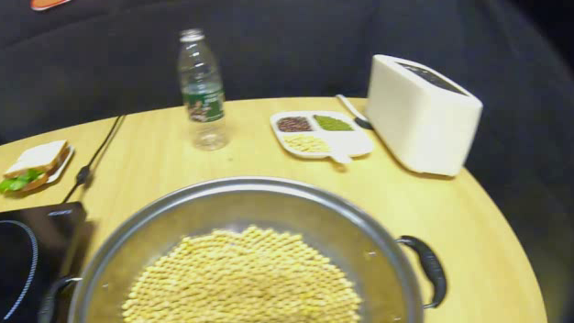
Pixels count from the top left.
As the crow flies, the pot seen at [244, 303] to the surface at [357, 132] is 14.9 inches.
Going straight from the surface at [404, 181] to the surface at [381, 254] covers 9.0 inches.
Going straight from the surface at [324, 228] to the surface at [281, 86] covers 20.3 inches.
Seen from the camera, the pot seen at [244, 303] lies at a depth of 8.9 inches.
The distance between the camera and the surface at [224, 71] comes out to 25.8 inches.
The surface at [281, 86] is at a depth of 28.0 inches.
